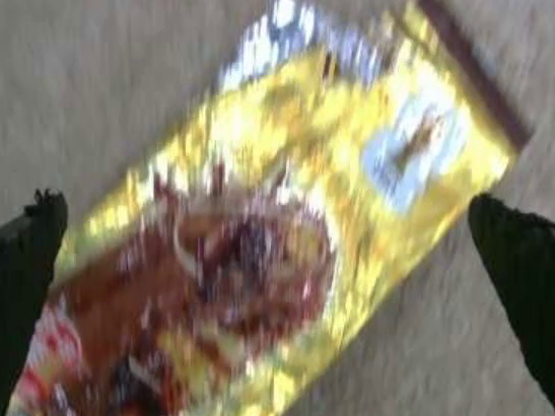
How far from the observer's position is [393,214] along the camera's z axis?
15.5 cm

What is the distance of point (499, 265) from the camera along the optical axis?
0.384ft

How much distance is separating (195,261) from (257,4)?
7.1 cm

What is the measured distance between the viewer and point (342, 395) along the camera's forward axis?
6.35 inches

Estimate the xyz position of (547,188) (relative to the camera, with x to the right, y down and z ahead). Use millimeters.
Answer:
(97, -5, 189)

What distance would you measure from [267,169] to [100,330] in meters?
0.060

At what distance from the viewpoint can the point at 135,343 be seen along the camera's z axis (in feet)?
0.452

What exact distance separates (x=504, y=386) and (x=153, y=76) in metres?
0.142

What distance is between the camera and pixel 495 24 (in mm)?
191

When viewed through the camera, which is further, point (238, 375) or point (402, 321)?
point (402, 321)

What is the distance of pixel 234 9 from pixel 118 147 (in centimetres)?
5.3

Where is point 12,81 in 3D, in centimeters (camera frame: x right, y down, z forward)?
(-8.2, -3.0, 14.6)

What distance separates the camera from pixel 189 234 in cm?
14.4

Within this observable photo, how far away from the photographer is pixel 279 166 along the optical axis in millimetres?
150

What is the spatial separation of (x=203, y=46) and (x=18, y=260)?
0.087 meters

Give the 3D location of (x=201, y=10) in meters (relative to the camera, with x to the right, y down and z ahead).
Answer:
(-0.026, -0.049, 0.164)

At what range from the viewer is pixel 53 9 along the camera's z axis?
0.151 m

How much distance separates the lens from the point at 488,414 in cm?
17.3

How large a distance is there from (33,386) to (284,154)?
0.289ft
